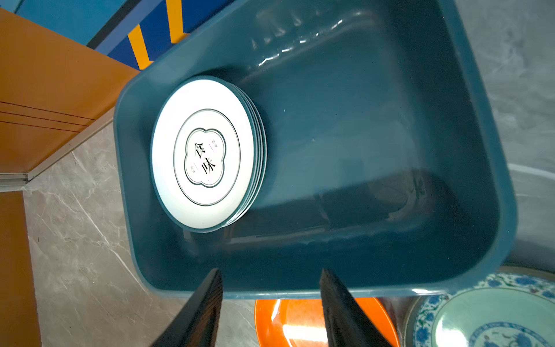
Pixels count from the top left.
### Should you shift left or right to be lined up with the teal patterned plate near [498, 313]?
Right

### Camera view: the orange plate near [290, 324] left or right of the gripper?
Right

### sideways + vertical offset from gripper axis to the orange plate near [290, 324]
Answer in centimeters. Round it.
3 centimeters to the right and 18 centimeters down

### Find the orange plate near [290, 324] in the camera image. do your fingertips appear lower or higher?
Higher

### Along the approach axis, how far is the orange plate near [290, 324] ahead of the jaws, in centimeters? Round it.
7 centimeters

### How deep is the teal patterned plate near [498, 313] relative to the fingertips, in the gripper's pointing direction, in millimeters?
31 millimeters

